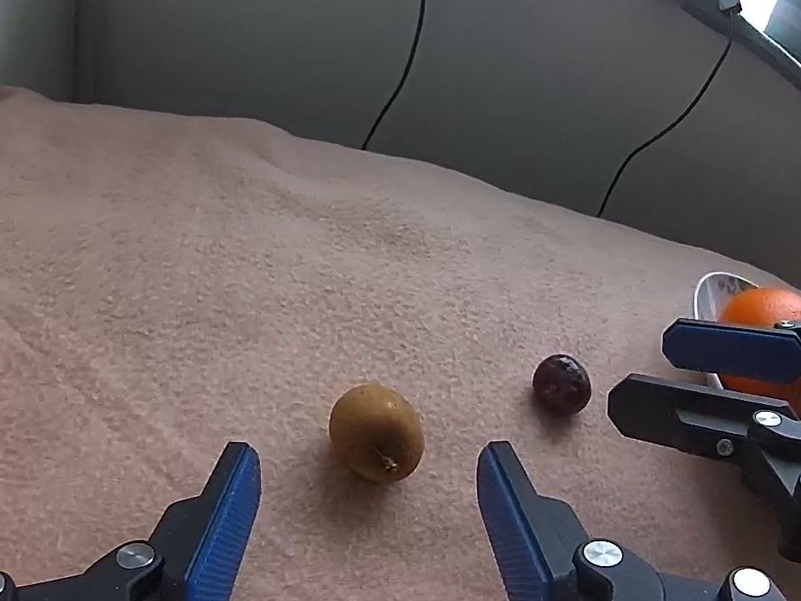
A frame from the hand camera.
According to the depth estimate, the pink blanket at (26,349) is 146 mm from the camera.
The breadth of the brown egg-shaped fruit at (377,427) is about 30 mm.
